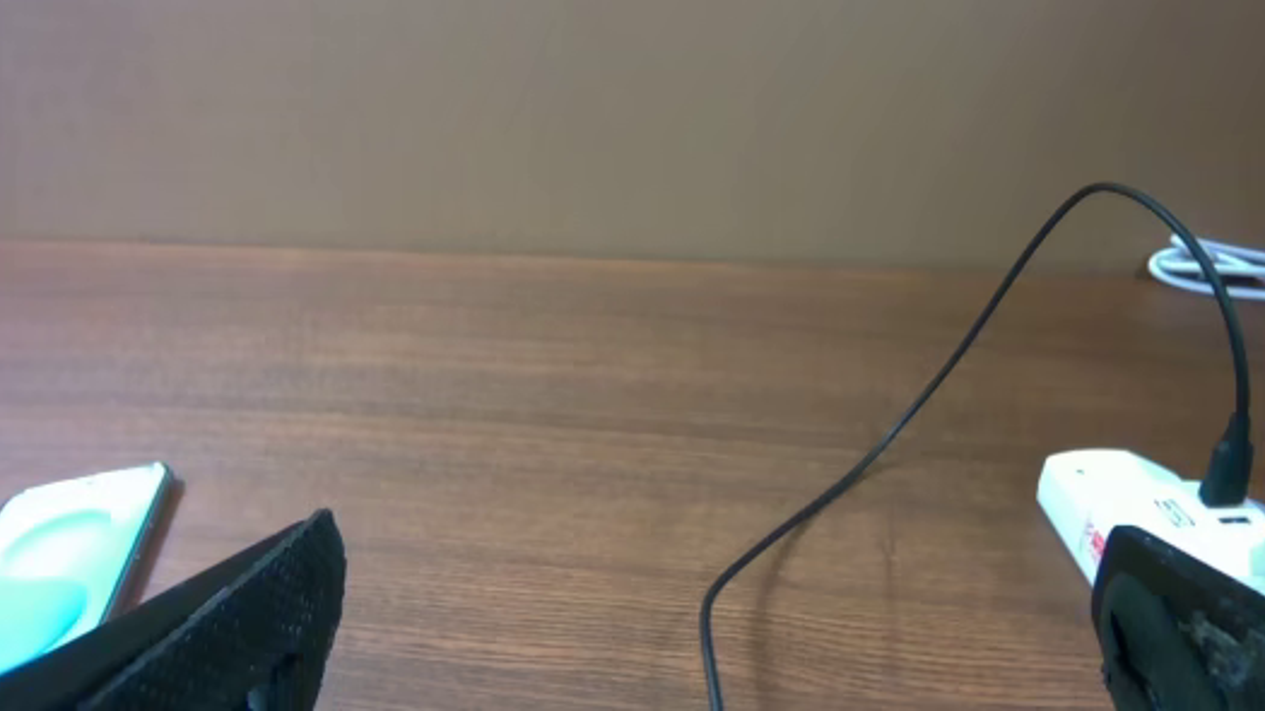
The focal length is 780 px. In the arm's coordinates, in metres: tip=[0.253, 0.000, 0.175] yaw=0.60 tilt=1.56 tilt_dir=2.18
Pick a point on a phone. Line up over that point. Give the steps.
Phone: pixel (49, 567)
Going straight down, the gripper lands: below the image
Offset right in the image ≈ -0.282 m
Offset up in the image ≈ 0.170 m
Image right, in the arm's axes = (cos(yaw), sin(yaw)) = (cos(0.60), sin(0.60)) = (0.825, 0.565)
Image up, in the arm's axes = (-sin(yaw), cos(yaw)) = (-0.565, 0.825)
Move = offset right × image right + offset up × image up = -0.282 × (0.825, 0.565) + 0.170 × (-0.565, 0.825) = (-0.329, -0.019) m
New position = tip + move = (0.253, 0.000) + (-0.329, -0.019) = (-0.076, -0.019) m
Distance to move = √((-0.329)² + (-0.019)²) = 0.330 m
Lined up before moving (within 0.02 m)? 0.330 ≥ 0.02, so no
